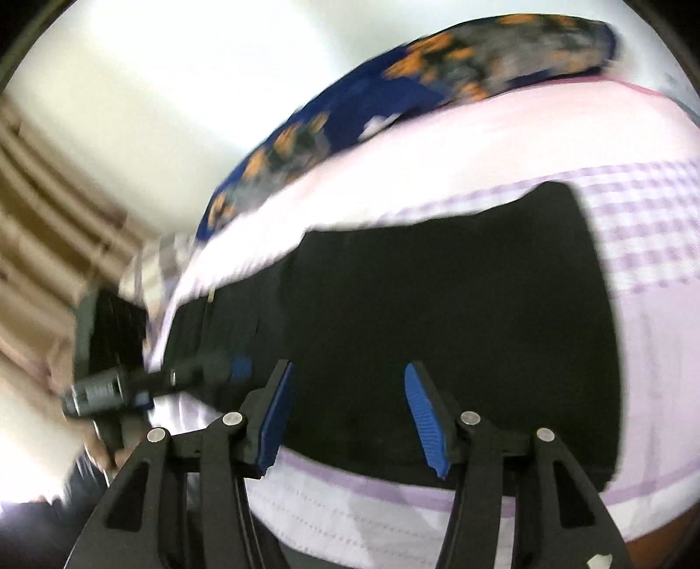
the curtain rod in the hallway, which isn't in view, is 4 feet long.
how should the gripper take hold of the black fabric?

gently pinch it by an edge

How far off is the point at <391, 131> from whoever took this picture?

15.4 inches or so.

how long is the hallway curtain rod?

the hallway curtain rod is 4 feet long.

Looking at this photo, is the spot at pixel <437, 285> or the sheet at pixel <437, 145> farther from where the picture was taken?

That's the sheet.

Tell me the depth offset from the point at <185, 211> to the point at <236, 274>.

Around -15.7 inches, I think.

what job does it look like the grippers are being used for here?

it looks like they're folding or straightening a black piece of cloth on a bed.

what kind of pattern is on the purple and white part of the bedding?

checks, like gingham

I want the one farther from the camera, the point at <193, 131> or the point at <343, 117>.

It would be the point at <193, 131>.

